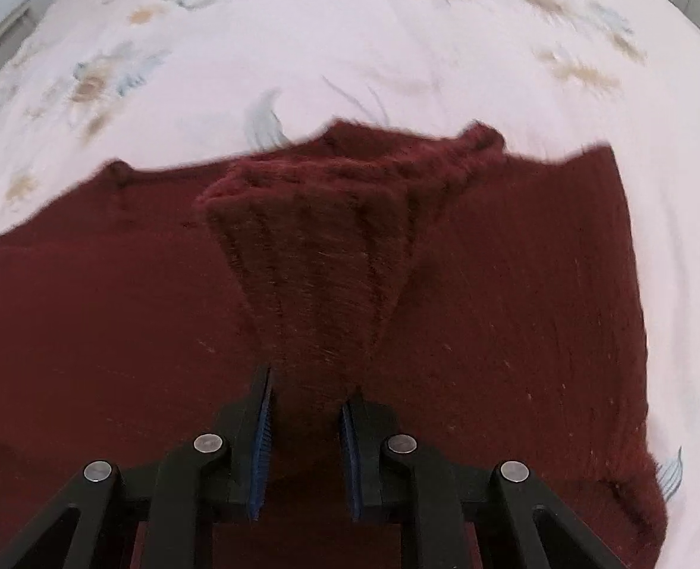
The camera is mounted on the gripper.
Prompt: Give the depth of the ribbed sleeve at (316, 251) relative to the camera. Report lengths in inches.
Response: 3.1 inches

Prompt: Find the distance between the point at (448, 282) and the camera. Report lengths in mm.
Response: 167 millimeters

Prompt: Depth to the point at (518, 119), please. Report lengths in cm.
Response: 21.5 centimeters

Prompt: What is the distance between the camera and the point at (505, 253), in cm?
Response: 16.8 centimeters

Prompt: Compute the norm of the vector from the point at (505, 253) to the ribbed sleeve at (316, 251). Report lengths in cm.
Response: 12.3 centimeters

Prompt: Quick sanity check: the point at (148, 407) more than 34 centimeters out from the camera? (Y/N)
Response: N

